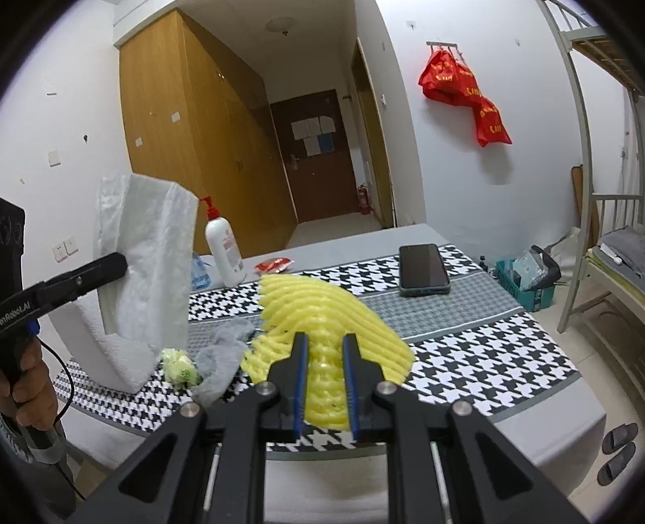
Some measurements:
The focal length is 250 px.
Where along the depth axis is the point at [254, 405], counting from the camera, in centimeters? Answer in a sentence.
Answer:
The point at [254, 405] sits 6.8 cm from the camera.
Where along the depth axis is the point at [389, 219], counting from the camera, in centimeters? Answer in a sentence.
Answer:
The point at [389, 219] sits 287.7 cm from the camera.
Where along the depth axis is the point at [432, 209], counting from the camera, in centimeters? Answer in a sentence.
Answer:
The point at [432, 209] sits 132.8 cm from the camera.
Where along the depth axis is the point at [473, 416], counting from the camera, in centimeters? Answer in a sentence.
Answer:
The point at [473, 416] sits 5.7 cm from the camera.
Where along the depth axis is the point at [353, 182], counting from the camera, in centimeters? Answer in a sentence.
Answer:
The point at [353, 182] sits 384.3 cm from the camera.
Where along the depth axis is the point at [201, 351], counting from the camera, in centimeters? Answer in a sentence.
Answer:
The point at [201, 351] sits 29.1 cm from the camera.
